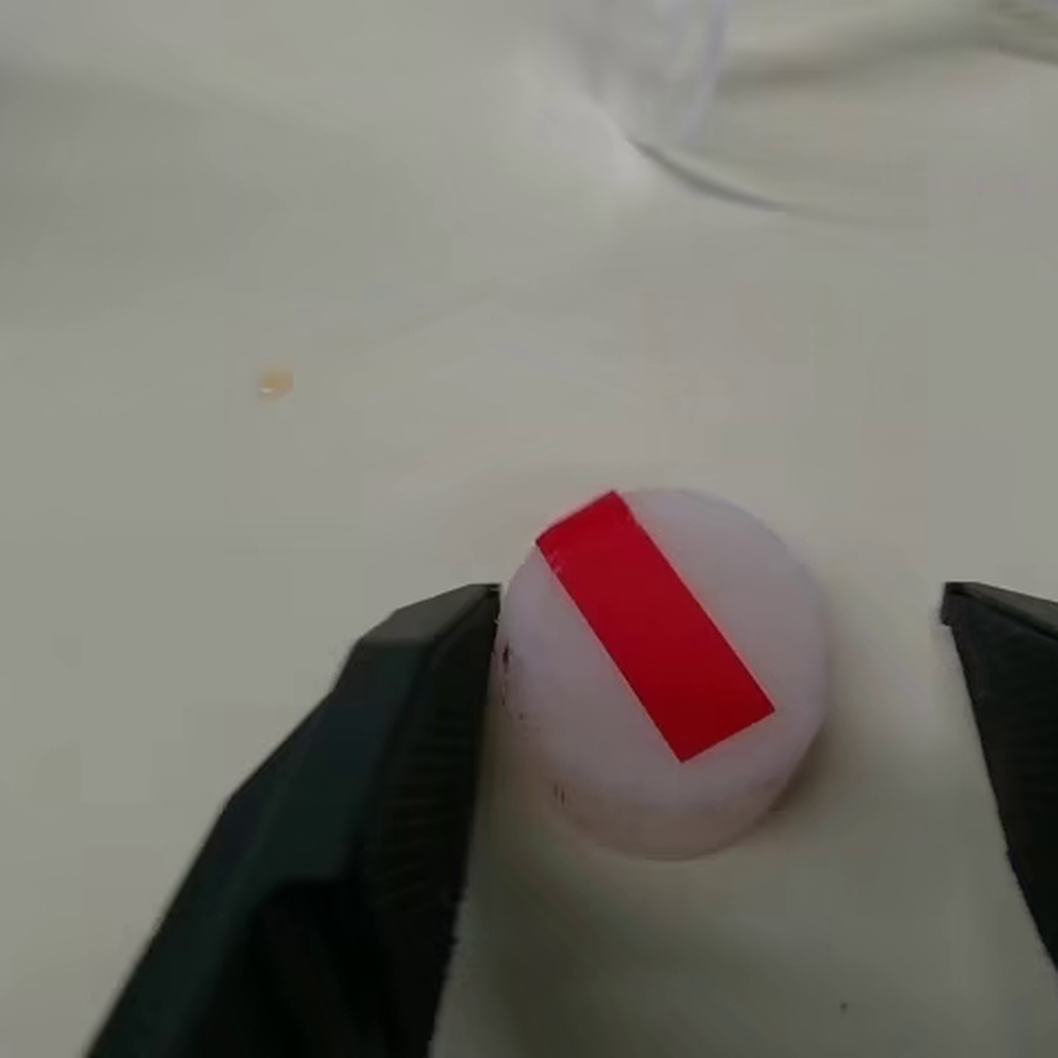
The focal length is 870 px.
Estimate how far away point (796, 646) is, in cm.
9.1
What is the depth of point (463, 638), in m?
0.080
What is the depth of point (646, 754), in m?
0.084
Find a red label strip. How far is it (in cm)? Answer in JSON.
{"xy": [697, 688], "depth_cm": 8.5}
